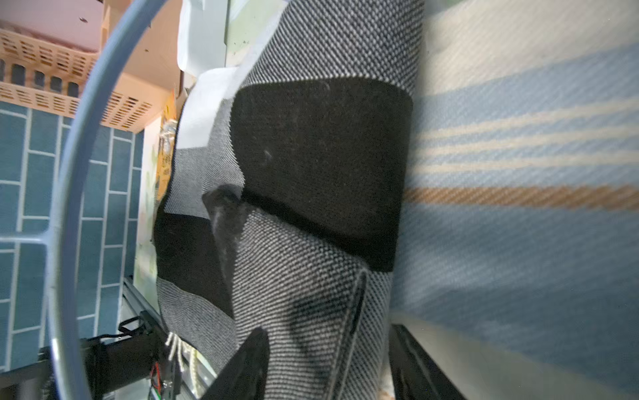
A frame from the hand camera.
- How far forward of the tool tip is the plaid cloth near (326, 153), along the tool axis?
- 4.9 centimeters.
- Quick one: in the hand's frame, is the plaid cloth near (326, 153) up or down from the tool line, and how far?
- 6.0 centimeters up.
